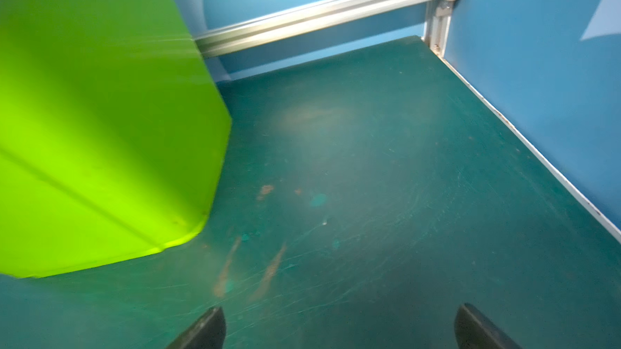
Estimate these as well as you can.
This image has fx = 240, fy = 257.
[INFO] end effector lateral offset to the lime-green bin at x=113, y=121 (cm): left 15
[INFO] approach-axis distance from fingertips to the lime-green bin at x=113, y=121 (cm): 10
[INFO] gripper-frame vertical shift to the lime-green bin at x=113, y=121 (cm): up 5
